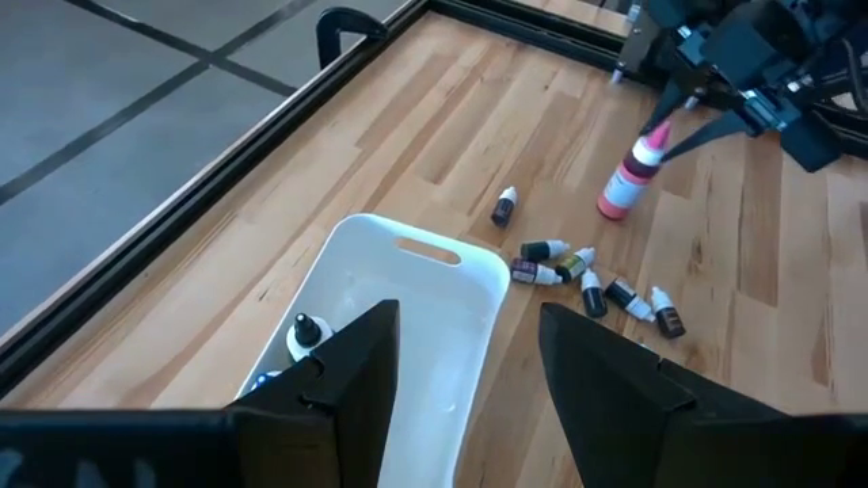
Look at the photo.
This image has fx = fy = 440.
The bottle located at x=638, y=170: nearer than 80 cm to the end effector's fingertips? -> yes
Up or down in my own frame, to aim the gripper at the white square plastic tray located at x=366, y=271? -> down
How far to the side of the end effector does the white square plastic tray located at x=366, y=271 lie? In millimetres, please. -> left: 75 mm
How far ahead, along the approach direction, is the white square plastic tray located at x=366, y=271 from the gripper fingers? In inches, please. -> 10.6 in
